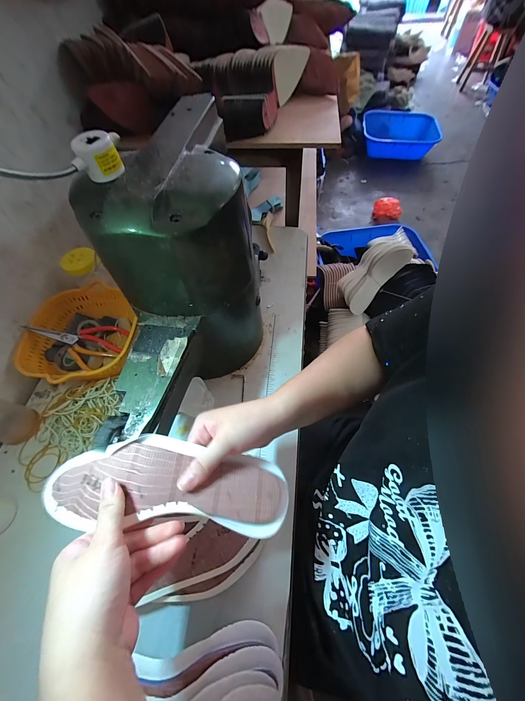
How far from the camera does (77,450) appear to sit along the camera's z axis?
1.482 ft

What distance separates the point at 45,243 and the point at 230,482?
1.998 feet

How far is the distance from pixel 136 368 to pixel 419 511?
32.5 cm

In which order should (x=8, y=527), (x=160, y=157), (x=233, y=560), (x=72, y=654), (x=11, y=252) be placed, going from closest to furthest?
(x=72, y=654) < (x=160, y=157) < (x=233, y=560) < (x=8, y=527) < (x=11, y=252)

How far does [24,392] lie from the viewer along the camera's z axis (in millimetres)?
482

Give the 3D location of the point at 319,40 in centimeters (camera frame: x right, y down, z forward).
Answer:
(18.0, -97.7, 83.6)

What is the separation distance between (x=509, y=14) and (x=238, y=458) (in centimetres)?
291.0

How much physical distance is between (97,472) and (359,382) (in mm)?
315

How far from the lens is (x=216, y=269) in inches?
13.01

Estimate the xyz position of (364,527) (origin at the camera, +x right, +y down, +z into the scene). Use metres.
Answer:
(0.108, 0.186, 0.280)

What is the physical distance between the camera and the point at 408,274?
0.891 m

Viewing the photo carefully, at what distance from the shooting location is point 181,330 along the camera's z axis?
1.184 feet

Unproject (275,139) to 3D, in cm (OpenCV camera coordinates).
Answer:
(2.8, -47.0, 59.1)

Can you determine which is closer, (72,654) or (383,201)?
(72,654)

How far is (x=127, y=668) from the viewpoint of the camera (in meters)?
0.173

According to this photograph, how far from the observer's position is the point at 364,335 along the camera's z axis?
37.8cm

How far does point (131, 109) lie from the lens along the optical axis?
0.572 meters

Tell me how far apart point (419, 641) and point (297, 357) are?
0.410 metres

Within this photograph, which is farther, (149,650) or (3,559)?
(3,559)

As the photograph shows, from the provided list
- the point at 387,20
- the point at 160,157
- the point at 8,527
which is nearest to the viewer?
the point at 160,157

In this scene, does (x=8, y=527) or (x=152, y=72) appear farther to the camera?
(x=152, y=72)

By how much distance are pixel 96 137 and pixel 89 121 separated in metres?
0.453

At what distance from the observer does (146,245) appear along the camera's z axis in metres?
0.281
